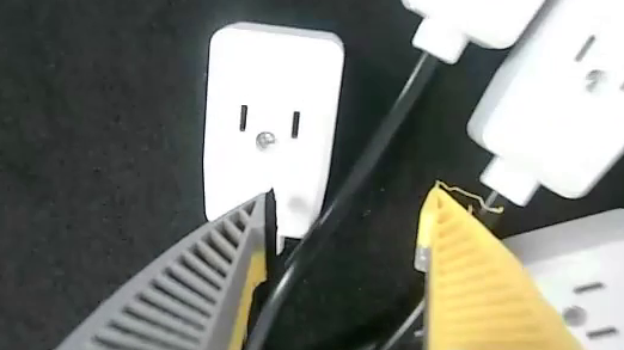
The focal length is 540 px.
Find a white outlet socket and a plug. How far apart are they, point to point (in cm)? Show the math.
White outlet socket: at (274, 77), depth ~ 13.9 cm
Plug: at (604, 53), depth ~ 12.9 cm
Offset across the image ~ 7.9 cm
Depth offset = 13.9 - 12.9 = 1.0 cm
Straight-line distance = sqrt(offset across the image**2 + depth offset**2) = sqrt(7.9**2 + 1.0**2) = 8.0 cm
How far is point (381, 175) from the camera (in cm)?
16.2
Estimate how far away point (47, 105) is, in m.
0.17
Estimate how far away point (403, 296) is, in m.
0.16
